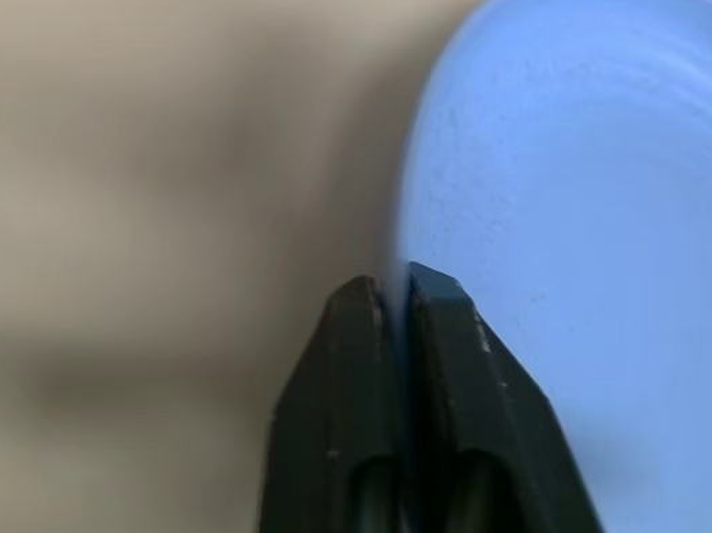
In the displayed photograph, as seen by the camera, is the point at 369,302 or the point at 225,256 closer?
the point at 369,302

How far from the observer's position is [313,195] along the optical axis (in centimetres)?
11.4

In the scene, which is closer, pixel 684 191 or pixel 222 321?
pixel 222 321

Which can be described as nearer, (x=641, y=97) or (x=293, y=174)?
(x=293, y=174)

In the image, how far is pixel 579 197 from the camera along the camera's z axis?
13.4cm

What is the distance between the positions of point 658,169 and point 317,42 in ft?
0.33

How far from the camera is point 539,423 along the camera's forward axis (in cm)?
6.4

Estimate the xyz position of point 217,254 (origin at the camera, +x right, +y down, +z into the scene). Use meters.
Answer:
(-0.027, -0.002, 0.103)

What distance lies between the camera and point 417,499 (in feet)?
0.23

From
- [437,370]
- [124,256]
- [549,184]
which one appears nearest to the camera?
[437,370]

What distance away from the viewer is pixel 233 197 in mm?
108

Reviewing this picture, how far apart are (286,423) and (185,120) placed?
74 mm

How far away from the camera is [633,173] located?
0.15 meters

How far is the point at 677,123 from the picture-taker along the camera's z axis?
0.16 m

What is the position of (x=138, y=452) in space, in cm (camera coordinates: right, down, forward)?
(-3.6, 3.0, 8.6)

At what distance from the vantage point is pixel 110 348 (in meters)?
0.09

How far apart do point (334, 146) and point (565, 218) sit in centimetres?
5.8

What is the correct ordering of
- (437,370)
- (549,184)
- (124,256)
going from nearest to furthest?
(437,370) < (124,256) < (549,184)

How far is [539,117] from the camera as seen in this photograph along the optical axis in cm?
13.4

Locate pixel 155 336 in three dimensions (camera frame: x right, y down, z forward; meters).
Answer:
(-0.036, 0.012, 0.094)

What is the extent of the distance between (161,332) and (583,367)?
89 millimetres

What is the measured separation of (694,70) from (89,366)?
184mm

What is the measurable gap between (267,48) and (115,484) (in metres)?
0.10
